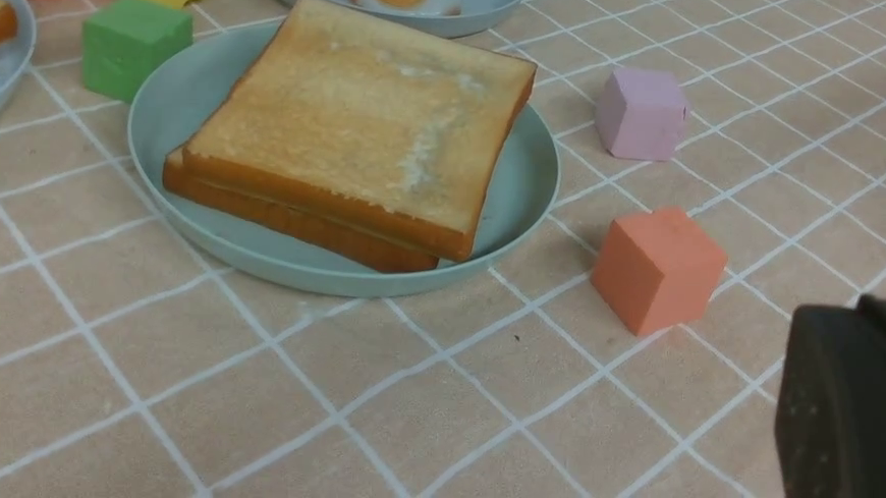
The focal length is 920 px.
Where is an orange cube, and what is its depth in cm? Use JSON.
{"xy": [657, 268], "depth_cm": 34.6}
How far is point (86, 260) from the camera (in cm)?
33.4
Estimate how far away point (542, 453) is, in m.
0.306
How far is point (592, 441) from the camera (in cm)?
31.5
